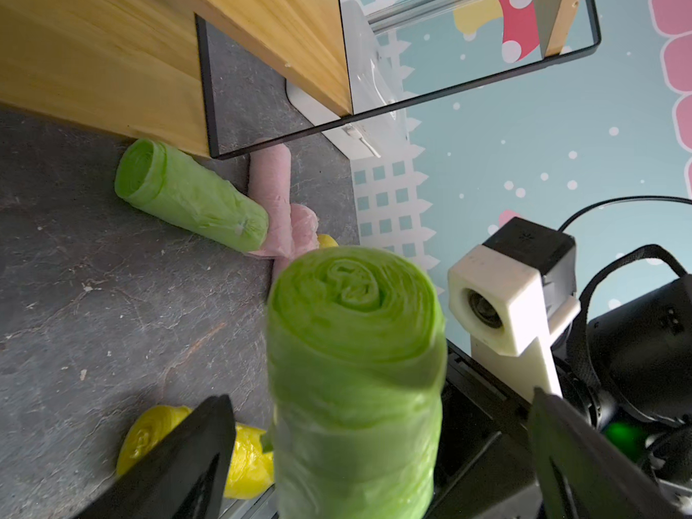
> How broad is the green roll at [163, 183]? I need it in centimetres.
~5.2 cm
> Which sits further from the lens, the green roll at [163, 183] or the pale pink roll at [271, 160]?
the pale pink roll
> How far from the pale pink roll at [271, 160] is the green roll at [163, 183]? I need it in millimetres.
~163 mm
